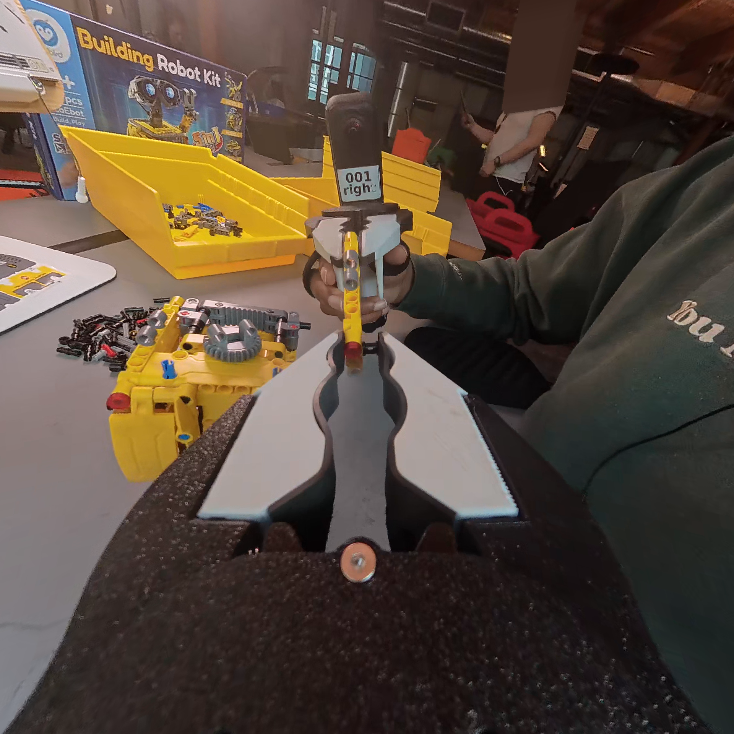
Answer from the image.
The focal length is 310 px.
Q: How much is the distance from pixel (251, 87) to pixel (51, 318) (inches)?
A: 31.2
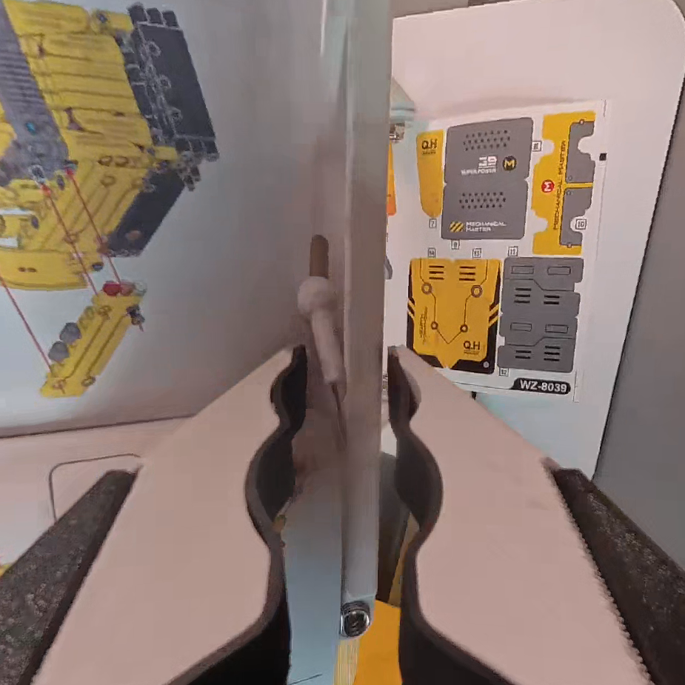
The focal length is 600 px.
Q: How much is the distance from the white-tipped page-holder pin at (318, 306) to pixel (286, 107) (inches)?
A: 1.7
